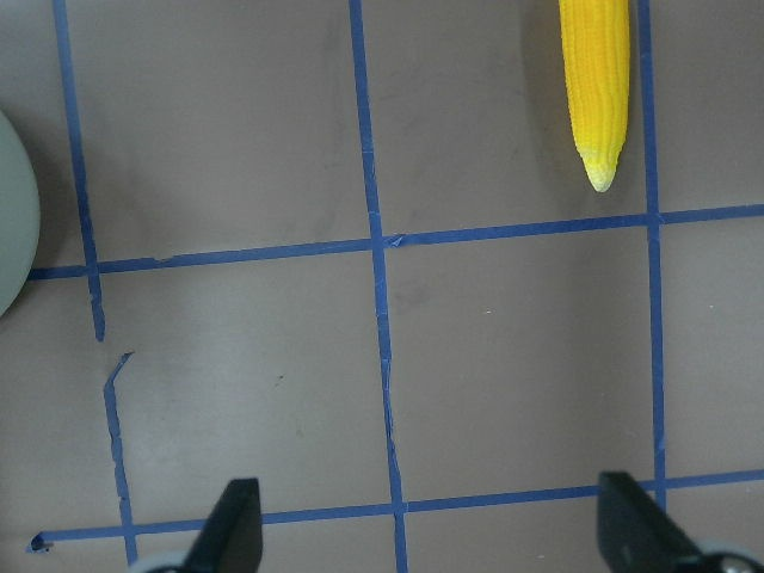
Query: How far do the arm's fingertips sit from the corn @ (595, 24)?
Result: 39 cm
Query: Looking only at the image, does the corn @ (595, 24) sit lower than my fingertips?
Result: no
